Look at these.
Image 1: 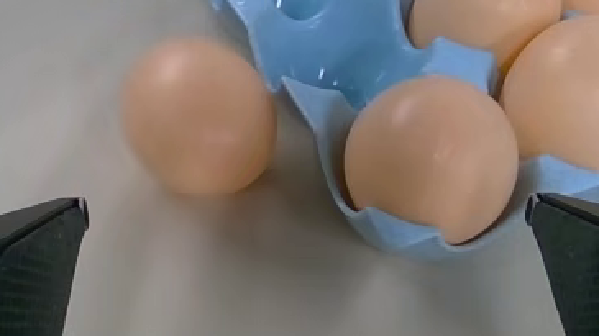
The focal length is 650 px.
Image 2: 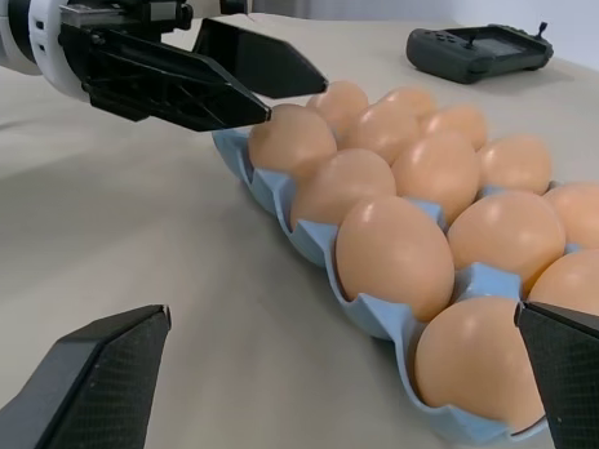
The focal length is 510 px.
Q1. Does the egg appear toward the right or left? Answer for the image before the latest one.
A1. left

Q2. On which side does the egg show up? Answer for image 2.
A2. right

